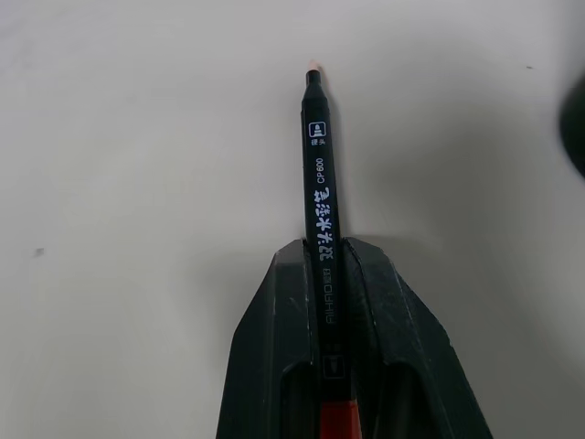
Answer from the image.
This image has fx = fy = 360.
Give the depth of the dark marker located at <319, 197> relative to the camera. A rough figure will do. Reply in plain English. Answer: The distance from the camera to the dark marker located at <319, 197> is 10 centimetres.
Pick the nearer of the surface at <335, 271> and the surface at <533, 99>. Reply in plain English. Answer: Comparing how far the surface at <335, 271> and the surface at <533, 99> are from the camera, the nearer is the surface at <335, 271>.
What's the range from the camera to the surface at <312, 60>? A rough figure will do. Reply in plain English. Answer: The range from the camera to the surface at <312, 60> is 12 centimetres.
is the surface at <231, 257> closer than 6 centimetres to the camera Answer: Nope.
For this image, determine the depth of the surface at <307, 134>. A rough figure will do. Reply in plain English. Answer: Along the camera's viewing axis, the surface at <307, 134> is 10 centimetres out.
Determine whether the surface at <315, 58> is positioned at a distance of less than 6 centimetres from the camera. Answer: Nope.
What's the depth of the surface at <286, 198> in this frame? A rough figure will do. Reply in plain English. Answer: In camera coordinates, the surface at <286, 198> has a depth of 11 centimetres.
